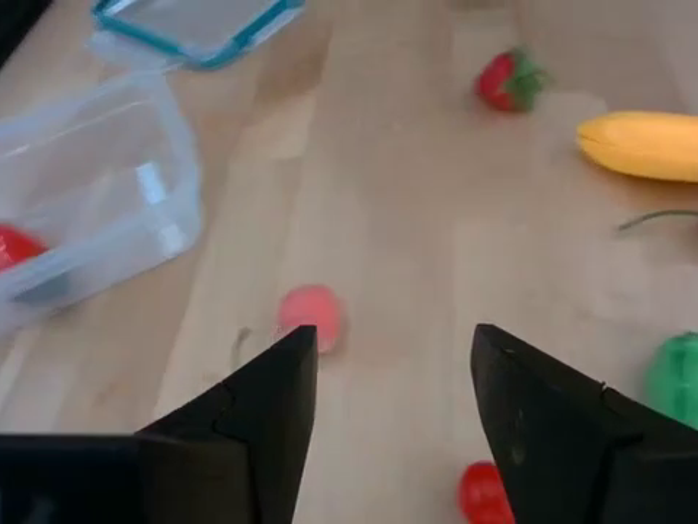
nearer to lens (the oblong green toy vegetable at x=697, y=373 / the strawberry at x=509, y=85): the oblong green toy vegetable
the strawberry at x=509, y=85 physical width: 4 cm
